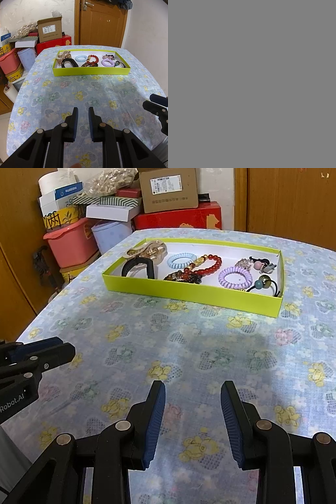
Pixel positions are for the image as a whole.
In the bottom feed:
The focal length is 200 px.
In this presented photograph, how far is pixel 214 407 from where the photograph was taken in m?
0.172

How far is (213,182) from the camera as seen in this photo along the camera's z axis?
0.759m

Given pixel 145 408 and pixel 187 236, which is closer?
pixel 145 408

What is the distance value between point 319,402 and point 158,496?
0.563 ft

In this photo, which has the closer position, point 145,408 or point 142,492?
point 145,408

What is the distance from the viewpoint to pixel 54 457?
0.057m

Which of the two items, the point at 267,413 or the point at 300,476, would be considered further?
the point at 267,413

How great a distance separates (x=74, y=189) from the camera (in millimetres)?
740

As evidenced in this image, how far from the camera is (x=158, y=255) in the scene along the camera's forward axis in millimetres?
361

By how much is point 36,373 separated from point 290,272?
38.1 centimetres

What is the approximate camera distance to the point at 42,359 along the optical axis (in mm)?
142

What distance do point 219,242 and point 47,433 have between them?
0.395 metres

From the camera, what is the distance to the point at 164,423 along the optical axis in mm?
170

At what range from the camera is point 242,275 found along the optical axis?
0.981 feet

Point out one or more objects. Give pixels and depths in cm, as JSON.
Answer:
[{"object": "lime-green tray", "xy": [193, 295], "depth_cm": 26.4}]

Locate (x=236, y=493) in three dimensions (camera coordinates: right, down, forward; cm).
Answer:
(4.9, 12.5, 11.6)

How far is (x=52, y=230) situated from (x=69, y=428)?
36.89 inches

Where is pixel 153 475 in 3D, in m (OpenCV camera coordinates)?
(-0.015, 0.115, 0.139)
